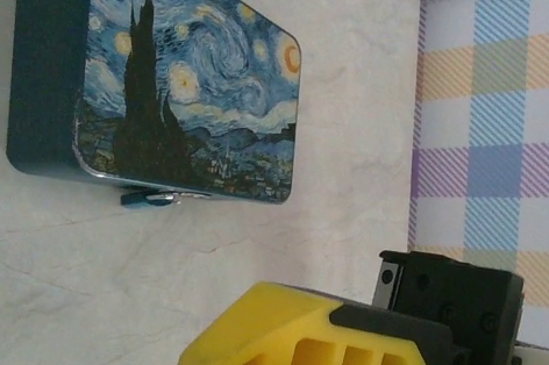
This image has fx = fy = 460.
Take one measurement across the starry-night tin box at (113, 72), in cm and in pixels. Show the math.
True span ≈ 18.4 cm
Endpoints: (12, 65), (298, 87)
Span in the image = √((298 - 12)² + (87 - 65)²) = 287 px
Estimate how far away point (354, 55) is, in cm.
58.2
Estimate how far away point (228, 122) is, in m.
0.29
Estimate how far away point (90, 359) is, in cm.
30.3
